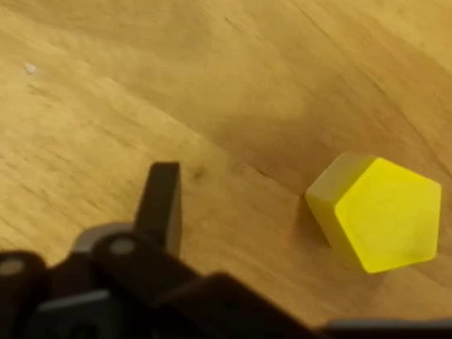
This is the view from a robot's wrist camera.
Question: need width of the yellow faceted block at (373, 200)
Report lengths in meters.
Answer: 0.036 m

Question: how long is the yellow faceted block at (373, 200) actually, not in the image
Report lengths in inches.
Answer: 2.0 in

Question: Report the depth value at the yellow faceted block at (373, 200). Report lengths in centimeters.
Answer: 20.9 cm

